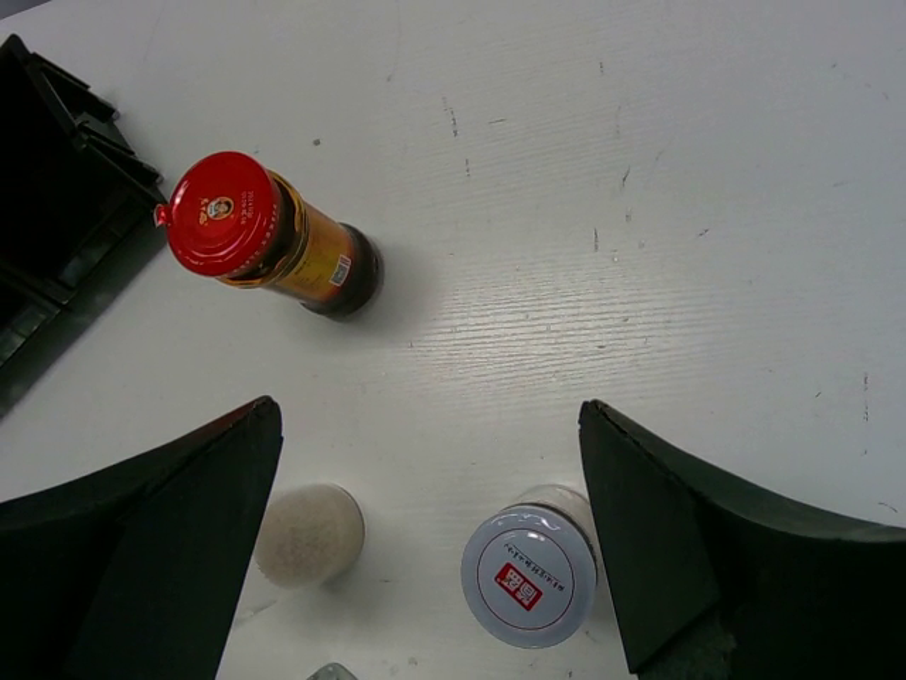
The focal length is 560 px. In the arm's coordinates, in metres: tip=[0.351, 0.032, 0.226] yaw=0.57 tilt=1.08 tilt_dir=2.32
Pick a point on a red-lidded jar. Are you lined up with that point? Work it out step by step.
Red-lidded jar: at (244, 230)
Going straight down, the gripper lands at: (550, 428)
Offset right in the image ≈ -0.127 m
Offset up in the image ≈ 0.093 m
Image right, in the arm's axes = (cos(yaw), sin(yaw)) = (cos(0.57), sin(0.57)) = (0.842, 0.540)
Image up, in the arm's axes = (-sin(yaw), cos(yaw)) = (-0.540, 0.842)
Move = offset right · image right + offset up · image up = -0.127 · (0.842, 0.540) + 0.093 · (-0.540, 0.842) = (-0.157, 0.010) m
Goal = tip + move = (0.351, 0.032) + (-0.157, 0.010) = (0.194, 0.042) m
Distance to move = √((-0.157)² + 0.010²) = 0.157 m
Lined up (within 0.02 m)? 0.157 ≥ 0.02, so no
